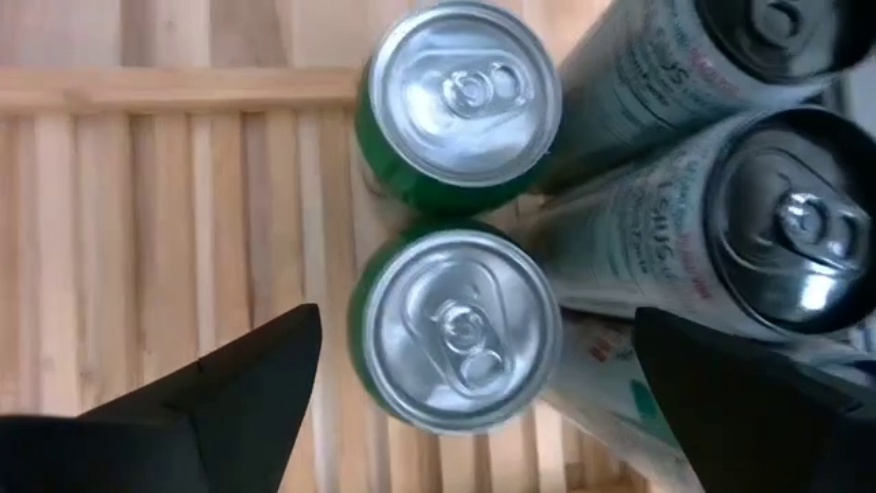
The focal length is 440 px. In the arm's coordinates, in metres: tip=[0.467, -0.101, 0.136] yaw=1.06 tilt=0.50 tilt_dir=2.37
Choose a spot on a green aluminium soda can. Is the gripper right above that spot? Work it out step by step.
Green aluminium soda can: pixel (460, 103)
Going straight down, the gripper lands at: (480, 318)
Error right in the image ≈ -0.006 m
Error up in the image ≈ 0.058 m
Image right, in the arm's axes = (cos(yaw), sin(yaw)) = (cos(1.06), sin(1.06)) = (0.489, 0.872)
Image up, in the arm's axes = (-sin(yaw), cos(yaw)) = (-0.872, 0.489)
Move = error right × image right + error up × image up = -0.006 × (0.489, 0.872) + 0.058 × (-0.872, 0.489) = (-0.054, 0.023) m
Goal = tip + move = (0.467, -0.101) + (-0.054, 0.023) = (0.413, -0.078) m
Length of the move = √((-0.054)² + 0.023²) = 0.059 m
Lined up (within 0.02 m)? 0.059 ≥ 0.02, so no
